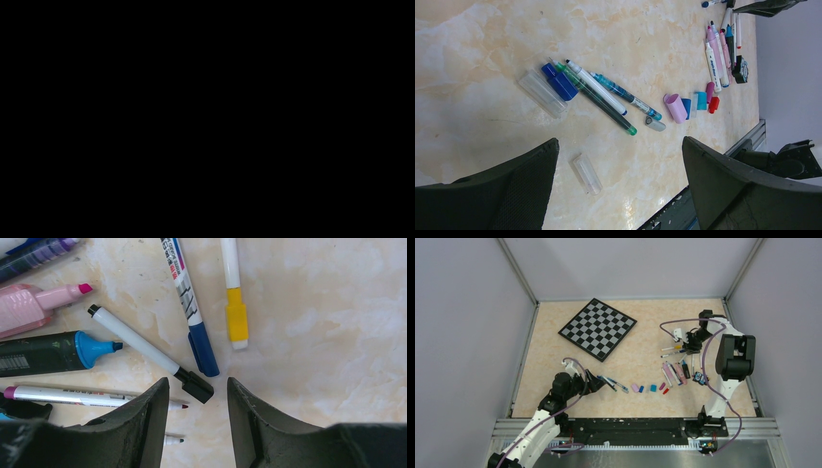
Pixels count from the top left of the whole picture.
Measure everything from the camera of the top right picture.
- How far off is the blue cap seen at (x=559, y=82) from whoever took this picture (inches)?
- 6.6 in.
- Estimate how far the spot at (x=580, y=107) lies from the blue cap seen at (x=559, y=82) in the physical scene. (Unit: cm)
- 3.7 cm.
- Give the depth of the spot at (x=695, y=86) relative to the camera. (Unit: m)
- 0.359 m.
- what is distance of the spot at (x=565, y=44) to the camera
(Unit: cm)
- 18.4 cm.
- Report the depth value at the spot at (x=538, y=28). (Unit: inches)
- 6.5 in.
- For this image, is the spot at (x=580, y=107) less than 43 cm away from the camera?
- Yes.
